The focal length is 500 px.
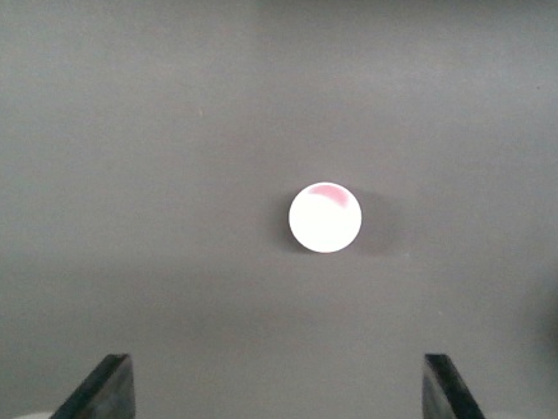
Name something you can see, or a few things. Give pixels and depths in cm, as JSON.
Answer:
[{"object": "pink cup", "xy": [323, 219], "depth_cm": 57.8}]

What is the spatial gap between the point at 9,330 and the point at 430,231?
57.4 centimetres

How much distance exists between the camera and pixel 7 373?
69.4cm

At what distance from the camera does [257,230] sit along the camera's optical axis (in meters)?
0.630

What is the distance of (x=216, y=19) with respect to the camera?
1.957ft

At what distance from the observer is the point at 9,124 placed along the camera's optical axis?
0.641 m

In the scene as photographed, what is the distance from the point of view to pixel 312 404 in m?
0.657

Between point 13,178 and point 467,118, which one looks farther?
point 13,178

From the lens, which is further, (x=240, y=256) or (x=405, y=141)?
(x=240, y=256)

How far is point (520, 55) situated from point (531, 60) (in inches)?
0.59

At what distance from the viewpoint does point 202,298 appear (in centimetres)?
65.0

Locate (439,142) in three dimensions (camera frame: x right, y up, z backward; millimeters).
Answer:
(196, 82, -592)

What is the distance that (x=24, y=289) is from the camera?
673mm

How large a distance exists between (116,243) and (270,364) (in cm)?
25.5

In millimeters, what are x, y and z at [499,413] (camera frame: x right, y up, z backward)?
(288, -265, -634)

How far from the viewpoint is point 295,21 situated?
58.8 centimetres

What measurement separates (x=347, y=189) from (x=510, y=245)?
213mm
